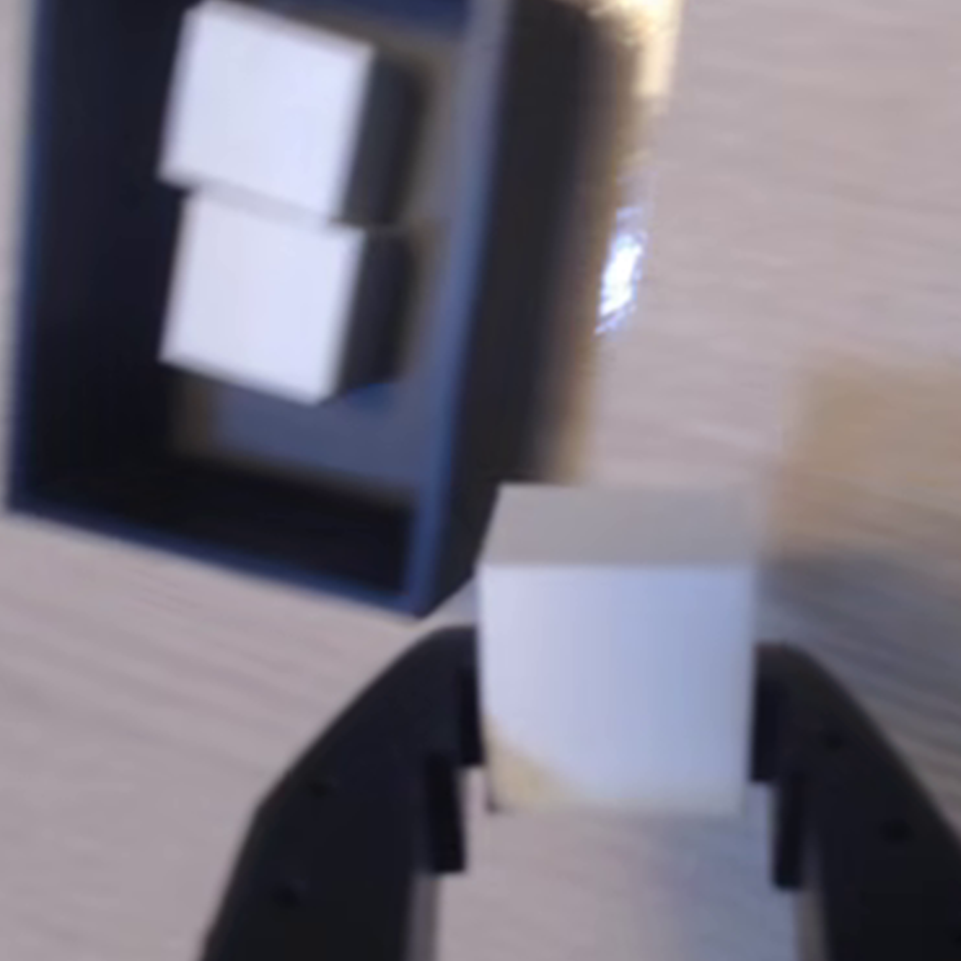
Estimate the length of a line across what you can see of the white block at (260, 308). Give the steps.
Actual span ≈ 2.5 cm
Edges: (245, 384), (278, 219)
Apparent span = √((278 − 245)² + (384 − 219)²) = 168 px
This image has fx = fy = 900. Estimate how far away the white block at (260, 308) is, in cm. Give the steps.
Distance = focal length × actual span / apparent span = 900 × 2.5 / 168 = 13.4 cm
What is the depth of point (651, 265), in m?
0.146
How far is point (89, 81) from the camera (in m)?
0.126
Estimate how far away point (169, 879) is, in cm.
17.7
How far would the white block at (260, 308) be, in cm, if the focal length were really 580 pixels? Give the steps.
Distance = focal length × actual span / apparent span = 580 × 2.5 / 168 = 8.6 cm
